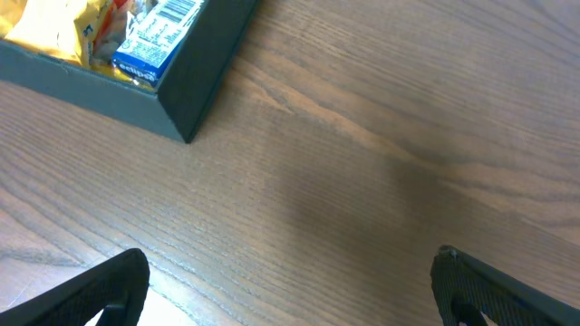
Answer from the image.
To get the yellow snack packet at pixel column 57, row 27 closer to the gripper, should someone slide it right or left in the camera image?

right

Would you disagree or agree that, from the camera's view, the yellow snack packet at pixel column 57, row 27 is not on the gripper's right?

agree

